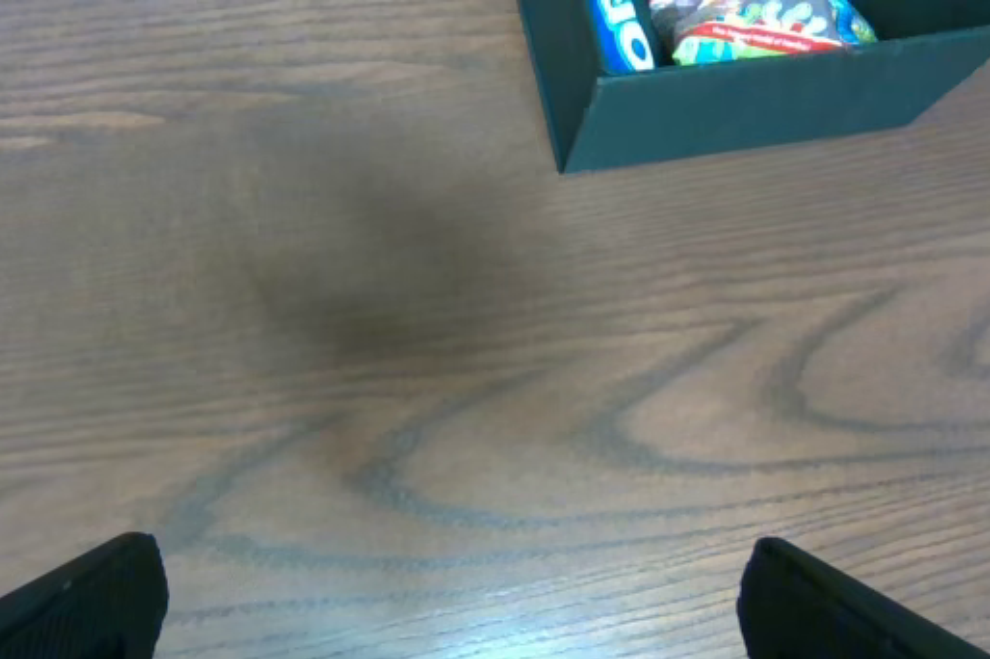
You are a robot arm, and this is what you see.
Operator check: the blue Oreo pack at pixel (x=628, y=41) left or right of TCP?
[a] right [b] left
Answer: [a] right
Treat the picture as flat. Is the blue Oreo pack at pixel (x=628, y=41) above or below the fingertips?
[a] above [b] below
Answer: [a] above
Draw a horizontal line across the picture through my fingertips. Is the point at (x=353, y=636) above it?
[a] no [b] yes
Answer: [a] no
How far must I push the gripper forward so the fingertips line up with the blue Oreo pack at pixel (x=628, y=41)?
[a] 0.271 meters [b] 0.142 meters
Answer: [a] 0.271 meters
